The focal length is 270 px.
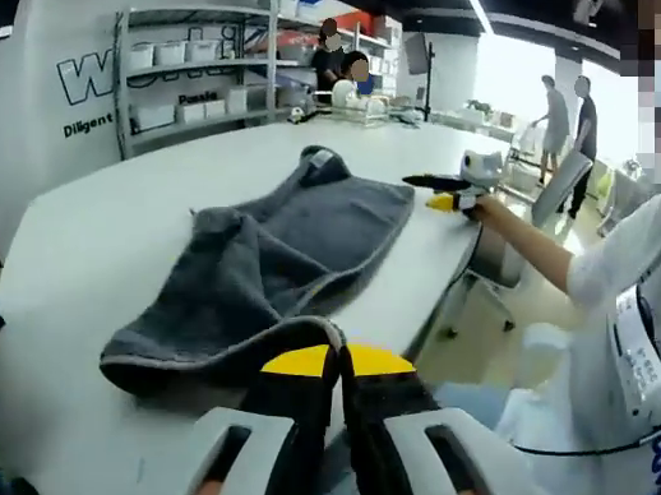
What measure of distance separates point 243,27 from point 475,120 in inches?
126.51

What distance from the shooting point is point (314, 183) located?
1.898ft

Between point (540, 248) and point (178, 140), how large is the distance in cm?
301.2

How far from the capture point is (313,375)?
0.288ft

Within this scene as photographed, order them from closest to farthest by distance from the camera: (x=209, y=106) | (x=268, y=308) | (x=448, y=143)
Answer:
(x=268, y=308) → (x=448, y=143) → (x=209, y=106)

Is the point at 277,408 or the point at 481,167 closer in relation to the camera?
the point at 277,408

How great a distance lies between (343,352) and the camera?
0.108m

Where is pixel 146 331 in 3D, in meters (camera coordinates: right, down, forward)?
(-0.193, 0.092, 0.227)

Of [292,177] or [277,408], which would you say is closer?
[277,408]

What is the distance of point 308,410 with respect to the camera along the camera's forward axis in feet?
0.227

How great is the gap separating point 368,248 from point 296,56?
3.107 meters

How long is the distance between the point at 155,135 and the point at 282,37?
2283 millimetres

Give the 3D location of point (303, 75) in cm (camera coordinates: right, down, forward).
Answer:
(-39.4, -236.5, 319.7)

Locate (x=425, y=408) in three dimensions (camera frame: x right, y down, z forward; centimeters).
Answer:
(2.6, 4.6, 6.4)

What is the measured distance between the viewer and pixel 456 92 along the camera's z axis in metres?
4.578

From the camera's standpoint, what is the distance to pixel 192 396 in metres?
0.190

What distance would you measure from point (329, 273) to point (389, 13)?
5728 millimetres

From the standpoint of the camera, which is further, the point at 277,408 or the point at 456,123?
the point at 456,123

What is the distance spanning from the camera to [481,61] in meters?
3.957

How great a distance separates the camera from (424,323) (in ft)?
0.922

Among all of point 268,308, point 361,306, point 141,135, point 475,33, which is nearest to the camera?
point 268,308

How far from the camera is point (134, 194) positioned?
55.1 cm

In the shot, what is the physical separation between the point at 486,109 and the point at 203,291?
420.4 cm
